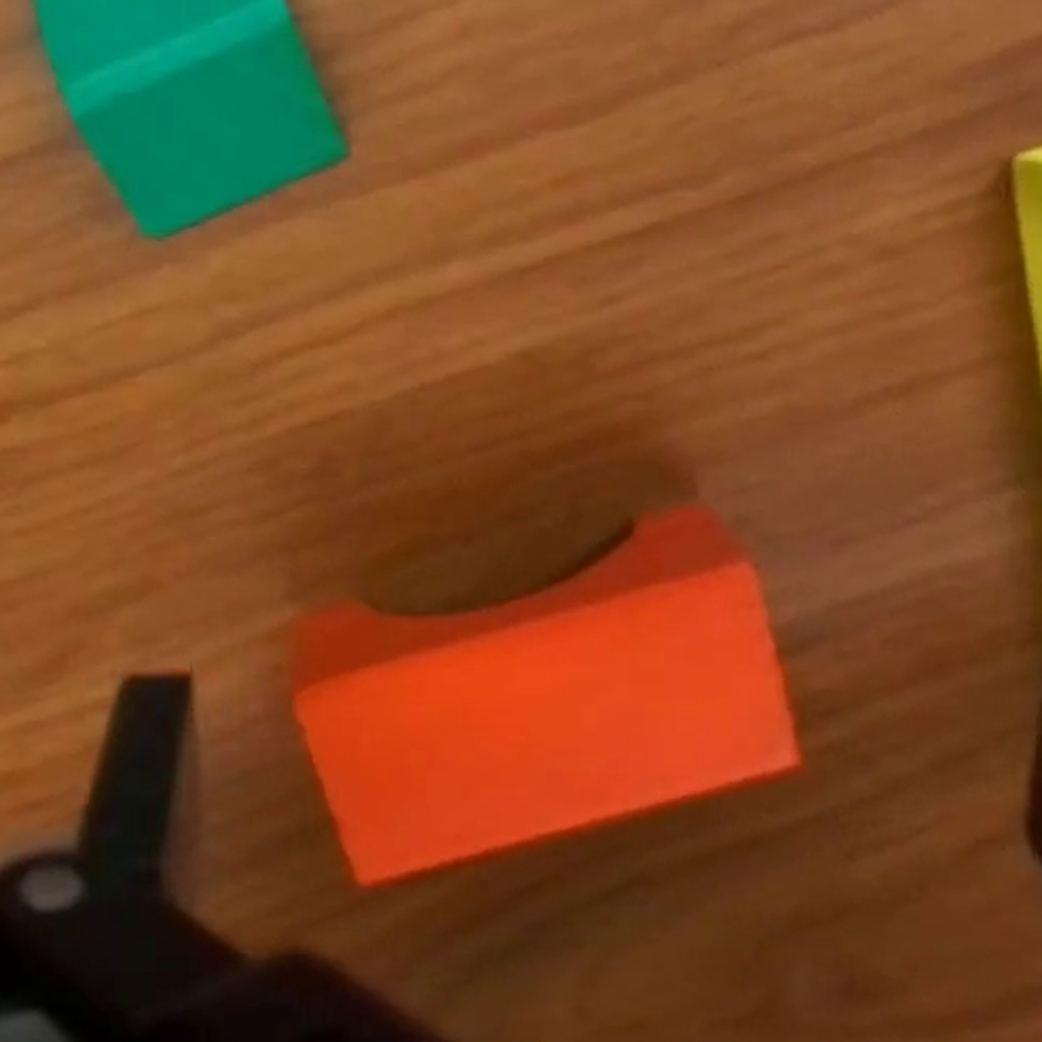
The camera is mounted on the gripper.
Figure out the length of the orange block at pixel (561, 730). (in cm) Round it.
6 centimeters
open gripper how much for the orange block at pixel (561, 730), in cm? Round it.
3 centimeters
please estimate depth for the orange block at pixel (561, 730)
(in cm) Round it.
20 centimeters
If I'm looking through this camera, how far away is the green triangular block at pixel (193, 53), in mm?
186 millimeters
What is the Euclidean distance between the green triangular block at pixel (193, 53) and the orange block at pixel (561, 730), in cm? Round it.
10 centimeters
